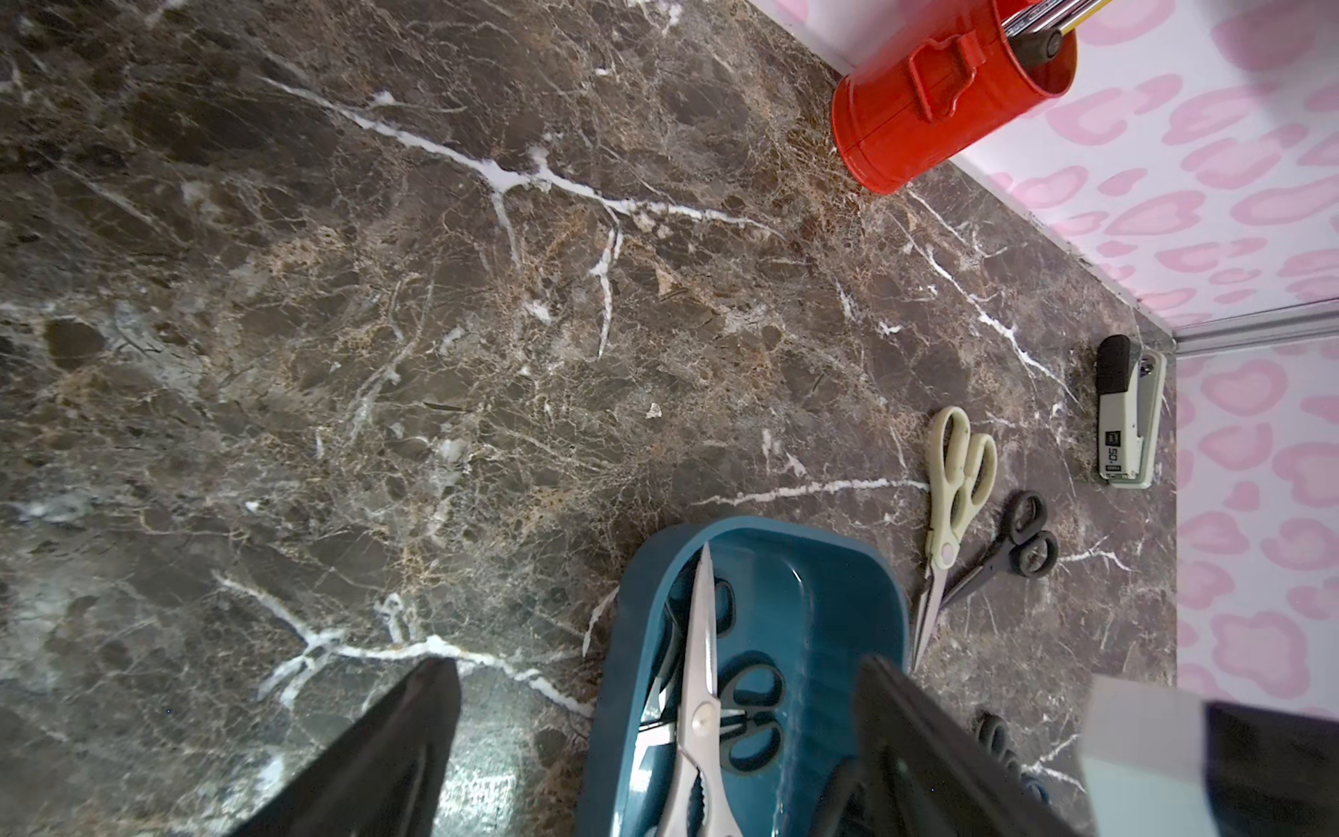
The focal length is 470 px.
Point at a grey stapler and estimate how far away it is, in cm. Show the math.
Pixel: (1132, 367)
Endpoints: (1131, 340), (1131, 487)
Apparent span = 487 - 340 = 147 px
Real span ≈ 14.7 cm
Depth = focal length × real span / apparent span = 470 × 14.7 / 147 = 47.0 cm
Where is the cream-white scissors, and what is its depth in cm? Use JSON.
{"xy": [964, 463], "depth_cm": 39.0}
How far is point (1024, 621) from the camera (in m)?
0.425
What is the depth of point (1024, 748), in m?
0.411
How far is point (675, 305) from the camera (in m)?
0.287
